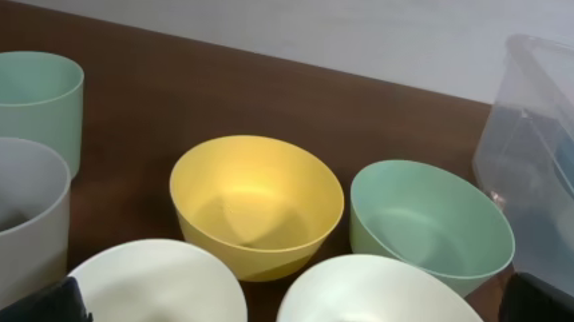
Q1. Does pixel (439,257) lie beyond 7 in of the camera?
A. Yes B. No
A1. A

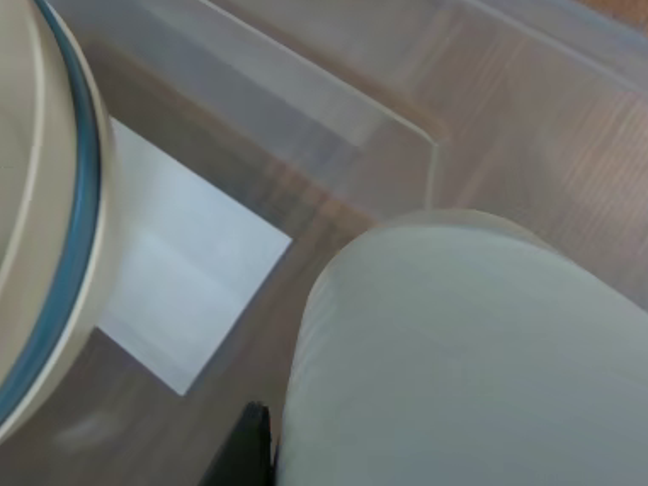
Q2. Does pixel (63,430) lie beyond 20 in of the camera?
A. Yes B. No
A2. B

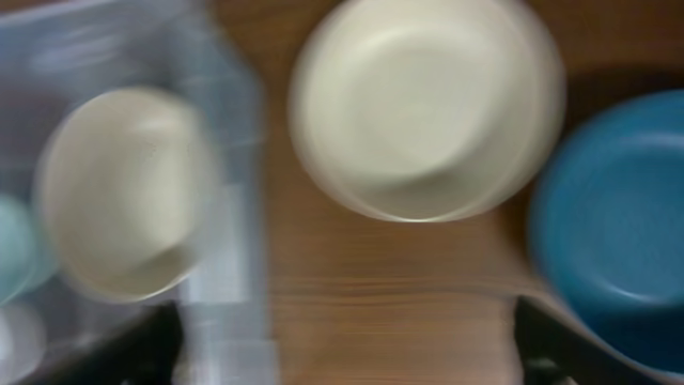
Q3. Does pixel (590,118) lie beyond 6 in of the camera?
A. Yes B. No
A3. A

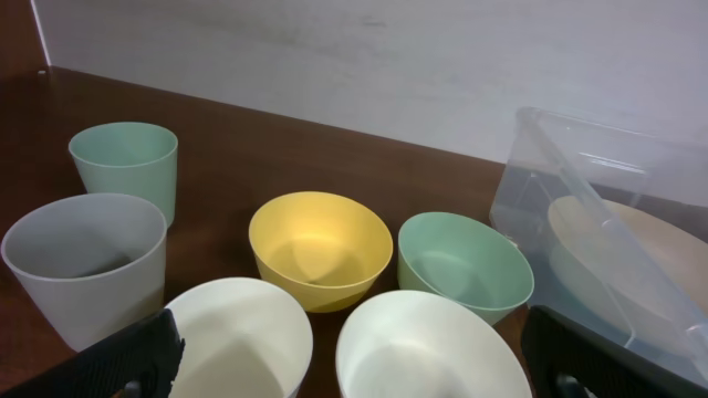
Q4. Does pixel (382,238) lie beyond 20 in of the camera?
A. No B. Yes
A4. A

